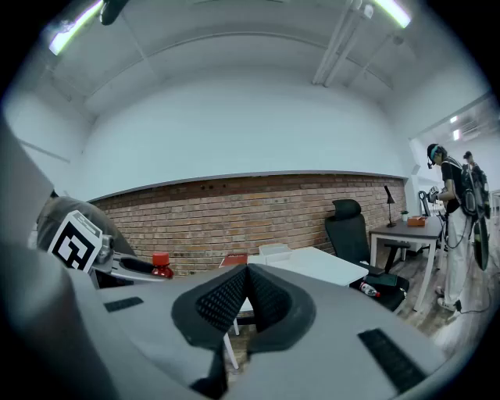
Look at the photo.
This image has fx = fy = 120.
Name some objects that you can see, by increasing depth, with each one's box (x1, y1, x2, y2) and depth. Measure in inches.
1. plastic bottle: [152, 252, 173, 279], 6.6 in
2. white table: [240, 247, 368, 312], 26.1 in
3. white box: [266, 250, 292, 266], 26.8 in
4. red book: [220, 254, 248, 267], 30.3 in
5. white box: [259, 244, 291, 256], 31.7 in
6. black office chair: [325, 199, 409, 311], 31.9 in

